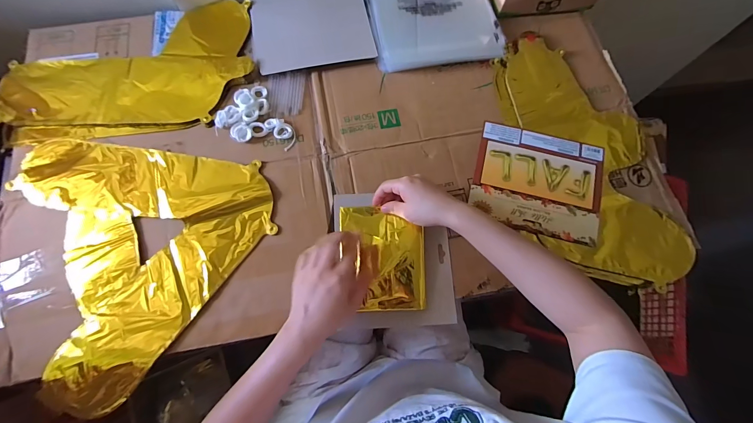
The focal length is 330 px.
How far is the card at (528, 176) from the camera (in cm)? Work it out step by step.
Edges: (475, 169), (600, 198)
Physical size ≈ 19.7 cm
Apparent size = √((600 - 475)² + (198 - 169)²) = 128 px
Distance = focal length × physical size / apparent size = 330 × 19.7 / 128 = 50.8 cm
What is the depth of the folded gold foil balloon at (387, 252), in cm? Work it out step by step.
Edges: (372, 206), (372, 311)
Physical size ≈ 14.9 cm
Apparent size = 311 - 206 = 105 px
Distance = focal length × physical size / apparent size = 330 × 14.9 / 105 = 46.8 cm
